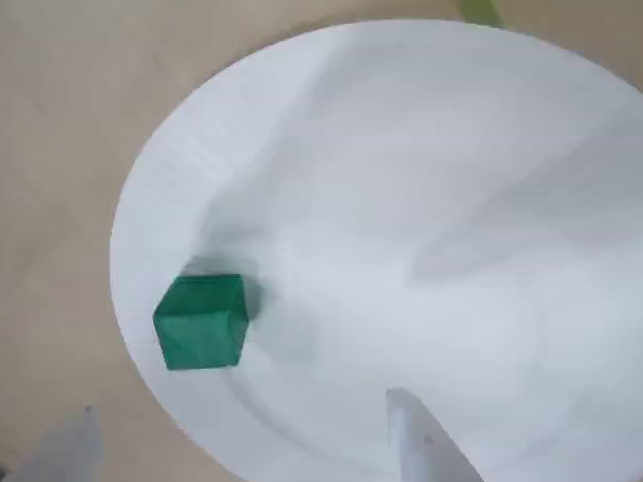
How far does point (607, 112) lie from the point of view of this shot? 8 centimeters
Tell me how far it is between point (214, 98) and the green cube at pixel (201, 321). 5 centimeters
